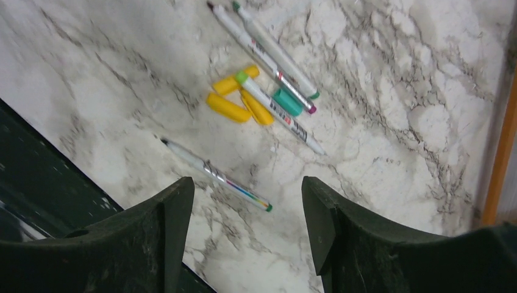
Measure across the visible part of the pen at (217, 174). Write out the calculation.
Actual size ≈ 13.4 cm
Endpoints: (161, 138), (271, 209)
Size in the image = √((271 − 161)² + (209 − 138)²) = 131 px
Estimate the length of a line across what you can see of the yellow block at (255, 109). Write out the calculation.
Actual size ≈ 3.7 cm
Endpoints: (241, 95), (270, 124)
Size in the image = √((270 − 241)² + (124 − 95)²) = 41 px
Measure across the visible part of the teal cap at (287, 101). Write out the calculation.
Actual size ≈ 3.1 cm
Endpoints: (277, 91), (300, 114)
Size in the image = √((300 − 277)² + (114 − 91)²) = 33 px
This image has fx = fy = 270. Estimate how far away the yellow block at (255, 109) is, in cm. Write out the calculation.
Distance = focal length × actual size ÷ size in the image = 270 × 3.7 ÷ 41 = 24.4 cm
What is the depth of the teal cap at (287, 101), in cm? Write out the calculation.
Distance = focal length × actual size ÷ size in the image = 270 × 3.1 ÷ 33 = 25.4 cm
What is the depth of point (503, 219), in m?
0.43
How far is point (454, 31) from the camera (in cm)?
28.1
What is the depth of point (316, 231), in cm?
11.8
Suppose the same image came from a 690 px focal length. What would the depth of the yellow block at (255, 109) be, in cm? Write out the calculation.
Distance = focal length × actual size ÷ size in the image = 690 × 3.7 ÷ 41 = 62.3 cm
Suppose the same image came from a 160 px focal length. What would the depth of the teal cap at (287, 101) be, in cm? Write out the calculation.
Distance = focal length × actual size ÷ size in the image = 160 × 3.1 ÷ 33 = 15.0 cm
